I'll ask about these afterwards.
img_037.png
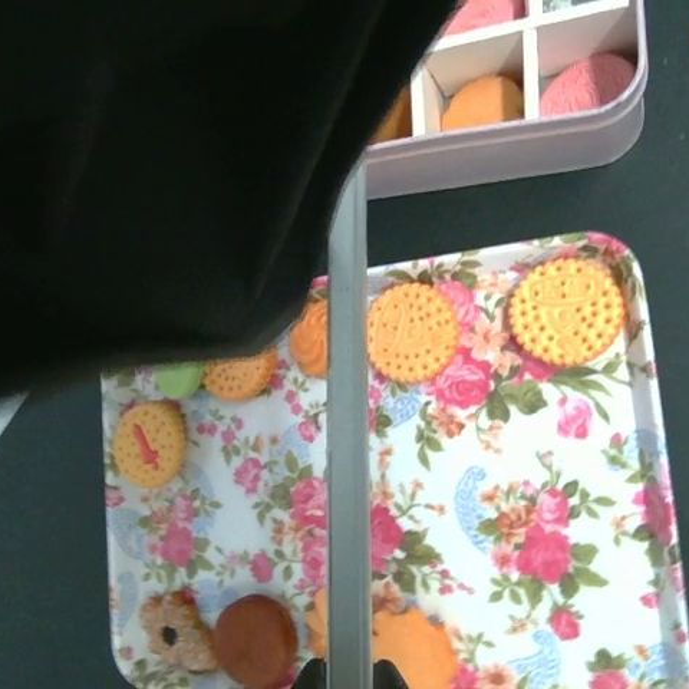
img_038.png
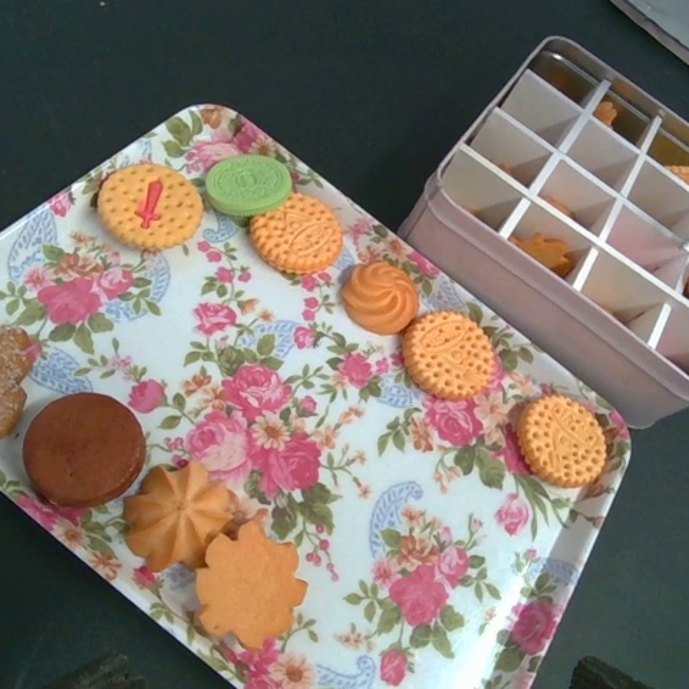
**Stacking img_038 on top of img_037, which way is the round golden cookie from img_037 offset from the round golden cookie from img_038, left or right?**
Right.

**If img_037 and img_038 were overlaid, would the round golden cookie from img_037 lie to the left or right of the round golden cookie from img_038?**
Right.

